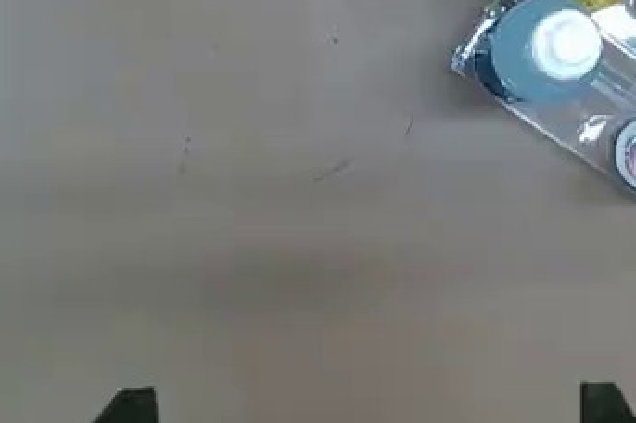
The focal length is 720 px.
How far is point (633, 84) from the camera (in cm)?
58.2
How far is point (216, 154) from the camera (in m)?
0.629
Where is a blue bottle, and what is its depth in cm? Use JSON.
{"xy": [538, 52], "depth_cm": 40.9}
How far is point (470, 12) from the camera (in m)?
0.624
